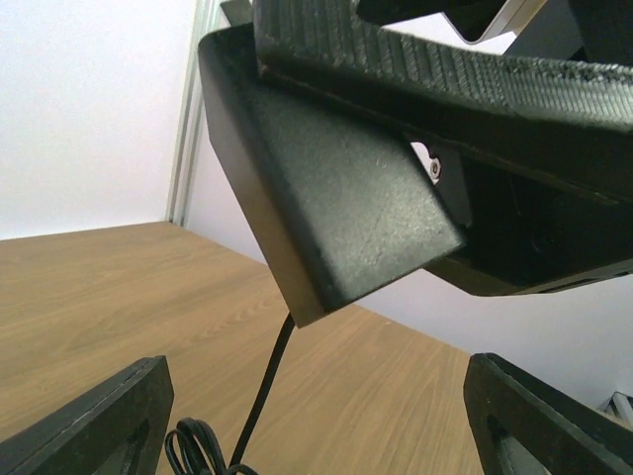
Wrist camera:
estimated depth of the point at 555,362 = 19 inches.
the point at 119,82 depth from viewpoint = 22 inches.
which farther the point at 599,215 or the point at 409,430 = The point at 409,430.
